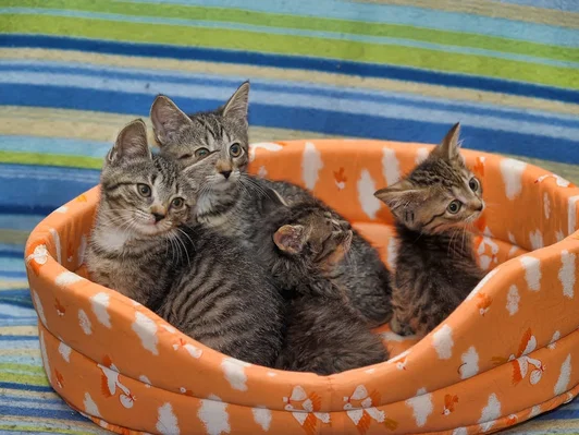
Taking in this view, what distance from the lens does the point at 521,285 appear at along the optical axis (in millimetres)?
2438

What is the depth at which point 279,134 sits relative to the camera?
154 inches

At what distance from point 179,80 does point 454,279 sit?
1.69 m

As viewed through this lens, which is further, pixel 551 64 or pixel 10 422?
pixel 551 64

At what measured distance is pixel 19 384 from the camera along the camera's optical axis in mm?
2928

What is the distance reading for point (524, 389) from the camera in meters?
2.54

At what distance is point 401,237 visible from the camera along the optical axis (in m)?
3.19

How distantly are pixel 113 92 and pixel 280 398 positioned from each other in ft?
6.89

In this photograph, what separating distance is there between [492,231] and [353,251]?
74 cm

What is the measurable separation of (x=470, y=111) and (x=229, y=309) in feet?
5.88

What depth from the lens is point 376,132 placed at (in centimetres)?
390

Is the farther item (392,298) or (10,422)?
(392,298)

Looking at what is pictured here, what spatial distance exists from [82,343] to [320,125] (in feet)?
5.89

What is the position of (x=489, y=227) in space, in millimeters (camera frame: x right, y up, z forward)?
(848, -42, 3484)

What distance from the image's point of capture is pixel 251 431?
7.59 feet

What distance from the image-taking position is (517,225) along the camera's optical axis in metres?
3.35

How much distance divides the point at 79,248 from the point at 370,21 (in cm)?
171

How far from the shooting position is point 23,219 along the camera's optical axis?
152 inches

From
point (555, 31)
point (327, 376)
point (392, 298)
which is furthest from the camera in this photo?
point (555, 31)

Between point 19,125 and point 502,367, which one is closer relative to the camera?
point 502,367

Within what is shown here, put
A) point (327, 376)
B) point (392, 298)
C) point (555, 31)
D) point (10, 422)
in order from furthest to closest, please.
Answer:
1. point (555, 31)
2. point (392, 298)
3. point (10, 422)
4. point (327, 376)

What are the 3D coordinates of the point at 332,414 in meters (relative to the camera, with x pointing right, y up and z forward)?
(0.12, -0.54, 2.27)

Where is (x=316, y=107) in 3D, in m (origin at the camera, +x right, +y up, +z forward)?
(0.13, 0.52, 3.87)
